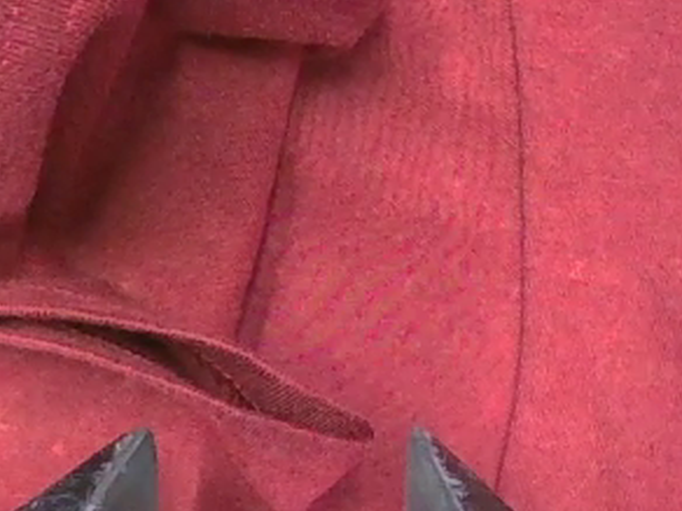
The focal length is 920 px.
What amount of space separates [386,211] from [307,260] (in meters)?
0.017

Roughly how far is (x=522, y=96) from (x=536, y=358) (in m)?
0.045

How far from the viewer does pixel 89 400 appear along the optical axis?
168 mm

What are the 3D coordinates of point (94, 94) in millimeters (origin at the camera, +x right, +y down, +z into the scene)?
(-37, -24, 140)

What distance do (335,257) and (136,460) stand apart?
5.2cm

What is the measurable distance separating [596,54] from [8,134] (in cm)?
9.7

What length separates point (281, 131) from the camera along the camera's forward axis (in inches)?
6.31

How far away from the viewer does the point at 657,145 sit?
0.527ft

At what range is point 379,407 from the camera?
168mm

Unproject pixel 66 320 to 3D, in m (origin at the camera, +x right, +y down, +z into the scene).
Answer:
(-0.045, 0.011, 0.149)

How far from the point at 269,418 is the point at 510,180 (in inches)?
2.33

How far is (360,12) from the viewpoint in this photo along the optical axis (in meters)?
0.147

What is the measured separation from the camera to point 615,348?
164 millimetres

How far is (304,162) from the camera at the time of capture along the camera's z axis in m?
0.164

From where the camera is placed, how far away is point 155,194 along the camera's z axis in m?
0.165

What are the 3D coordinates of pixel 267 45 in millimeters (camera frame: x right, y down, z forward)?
(-12, -35, 156)

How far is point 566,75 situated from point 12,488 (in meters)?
0.127

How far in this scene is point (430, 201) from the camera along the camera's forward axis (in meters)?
0.163
